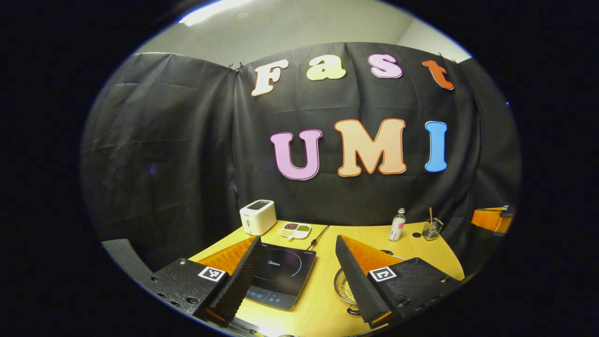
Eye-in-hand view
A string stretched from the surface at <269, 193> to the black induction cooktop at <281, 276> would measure 578mm.
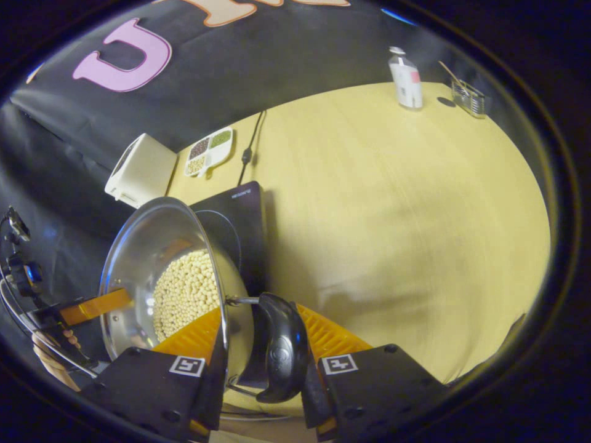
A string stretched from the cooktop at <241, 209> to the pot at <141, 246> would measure 161mm.
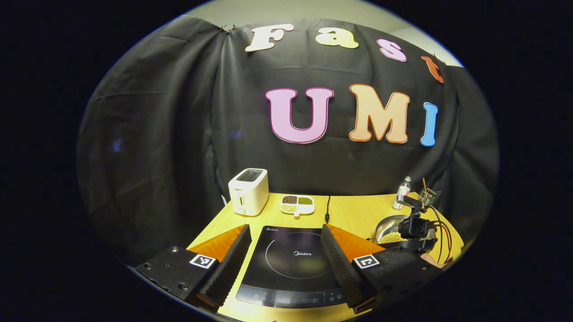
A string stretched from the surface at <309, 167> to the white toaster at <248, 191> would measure 310mm.
